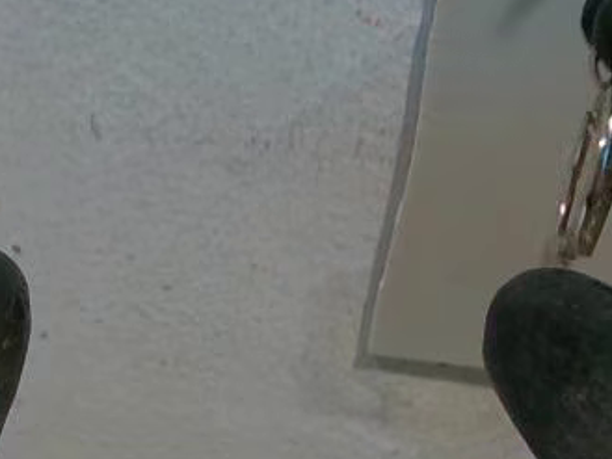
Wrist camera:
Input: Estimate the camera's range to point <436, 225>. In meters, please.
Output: 0.245
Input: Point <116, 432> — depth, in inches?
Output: 10.7
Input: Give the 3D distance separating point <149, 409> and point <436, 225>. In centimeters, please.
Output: 11.9
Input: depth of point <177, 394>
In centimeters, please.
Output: 26.7
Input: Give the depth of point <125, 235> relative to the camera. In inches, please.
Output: 9.6
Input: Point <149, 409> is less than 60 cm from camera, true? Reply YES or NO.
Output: YES.
